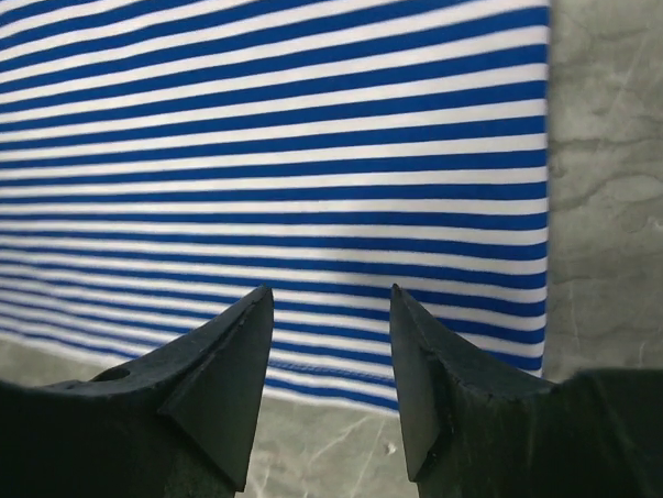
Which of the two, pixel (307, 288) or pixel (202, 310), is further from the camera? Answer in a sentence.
As for pixel (307, 288) and pixel (202, 310), the farther away is pixel (202, 310).

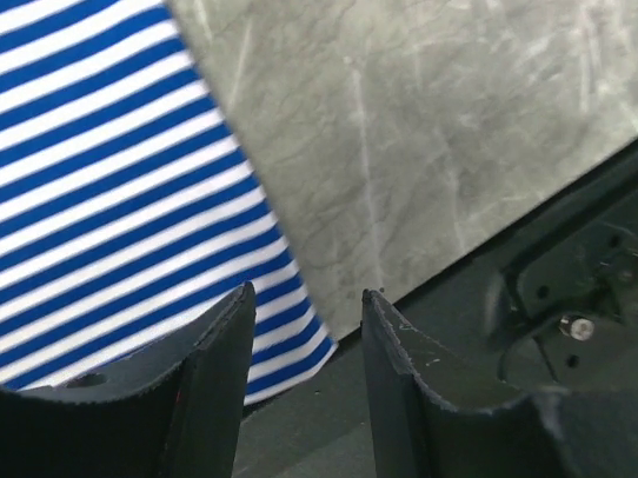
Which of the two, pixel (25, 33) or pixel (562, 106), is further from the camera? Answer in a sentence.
As for pixel (25, 33) and pixel (562, 106), the farther away is pixel (562, 106).

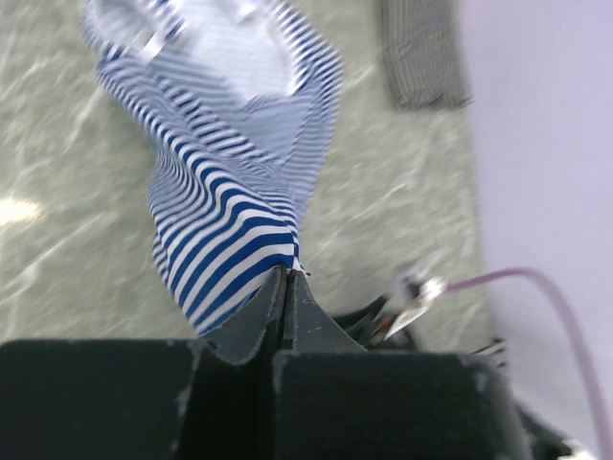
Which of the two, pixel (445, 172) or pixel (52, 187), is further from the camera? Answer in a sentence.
As for pixel (445, 172) and pixel (52, 187), the farther away is pixel (445, 172).

